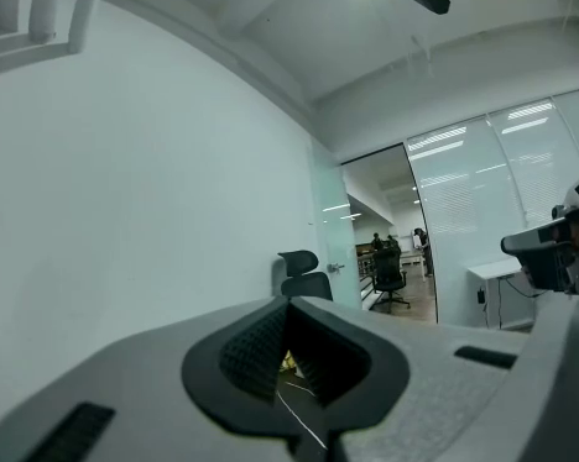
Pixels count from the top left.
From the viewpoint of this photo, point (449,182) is one hundred sixty-six centimetres away.
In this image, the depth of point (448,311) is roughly one hundred sixty-four centimetres.
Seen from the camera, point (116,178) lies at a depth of fifty-three centimetres.
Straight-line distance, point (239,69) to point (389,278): three hundred eighty-eight centimetres.
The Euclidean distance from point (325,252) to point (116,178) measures one hundred sixty centimetres.
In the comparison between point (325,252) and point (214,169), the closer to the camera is point (214,169).
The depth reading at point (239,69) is one hundred thirty-eight centimetres.
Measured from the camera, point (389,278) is three hundred twenty-four centimetres away.
